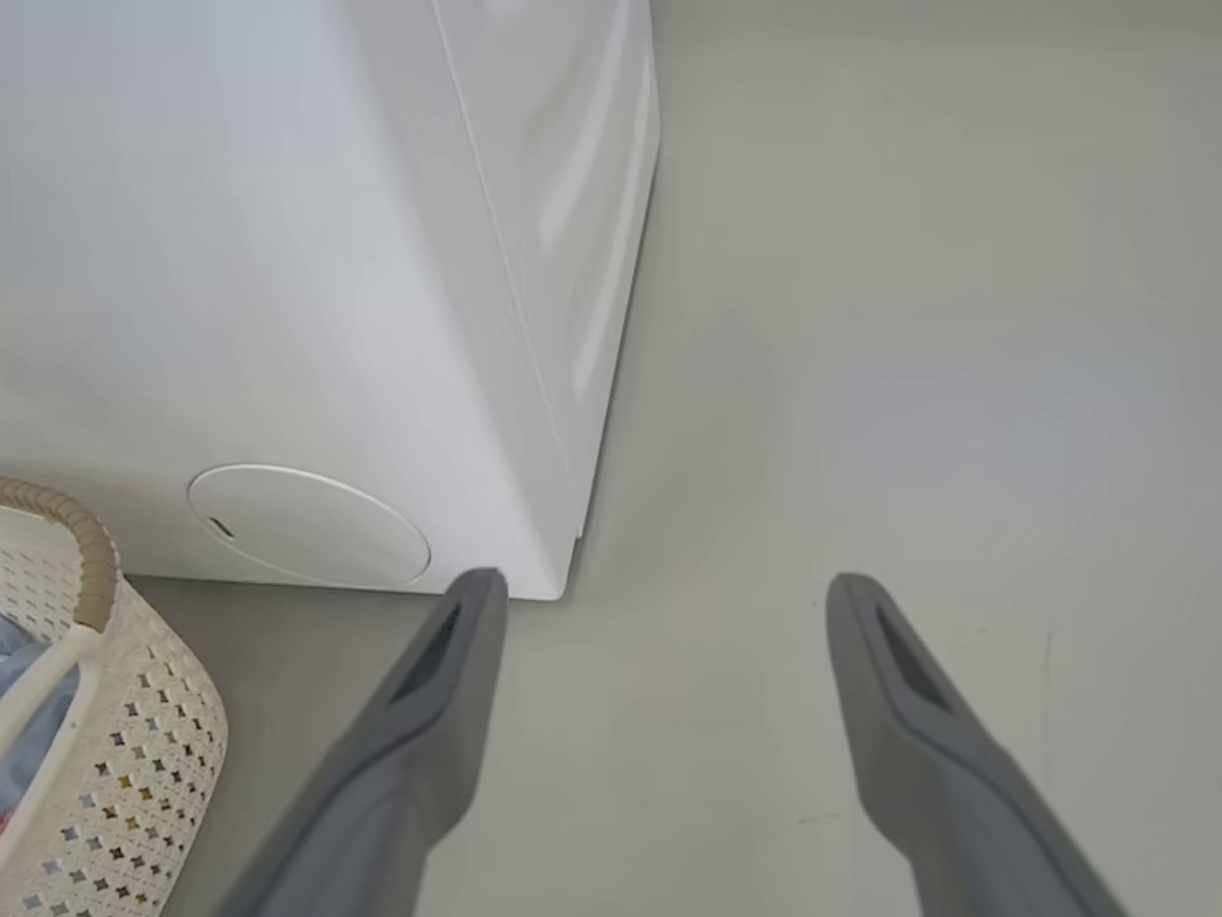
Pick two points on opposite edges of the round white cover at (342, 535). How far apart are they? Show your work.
True size ≈ 10.4 cm
Edges: (187, 499), (431, 557)
Apparent size = √((431 − 187)² + (557 − 499)²) = 251 px
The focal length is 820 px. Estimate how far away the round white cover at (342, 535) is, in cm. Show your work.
Distance from the camera = focal length × true size ÷ apparent size = 820 × 10.4 ÷ 251 = 34.0 cm
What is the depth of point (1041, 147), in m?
0.592
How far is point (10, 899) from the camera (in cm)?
24.6
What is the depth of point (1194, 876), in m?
0.302
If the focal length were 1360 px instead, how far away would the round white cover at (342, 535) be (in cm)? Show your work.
Distance from the camera = focal length × true size ÷ apparent size = 1360 × 10.4 ÷ 251 = 56.4 cm
